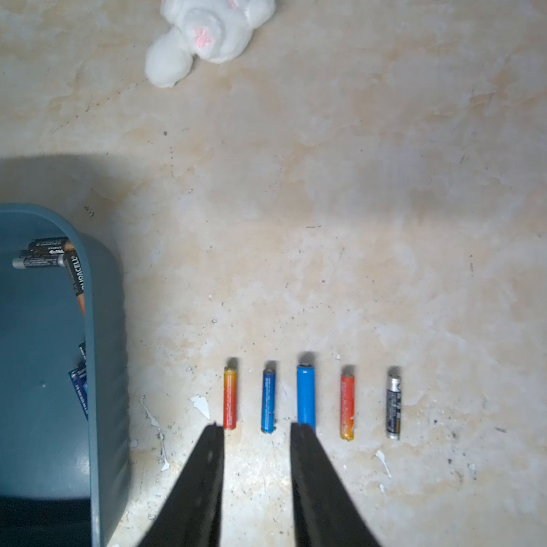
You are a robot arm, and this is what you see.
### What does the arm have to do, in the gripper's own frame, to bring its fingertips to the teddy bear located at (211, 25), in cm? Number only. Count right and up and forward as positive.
[-2.5, 13.7, 21.4]

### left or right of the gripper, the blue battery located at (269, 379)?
right

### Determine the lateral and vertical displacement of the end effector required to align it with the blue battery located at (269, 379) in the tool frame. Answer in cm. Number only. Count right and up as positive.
[1.9, -8.6]

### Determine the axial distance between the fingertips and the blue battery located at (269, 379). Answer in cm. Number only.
11.1

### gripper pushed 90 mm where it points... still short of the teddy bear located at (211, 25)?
yep

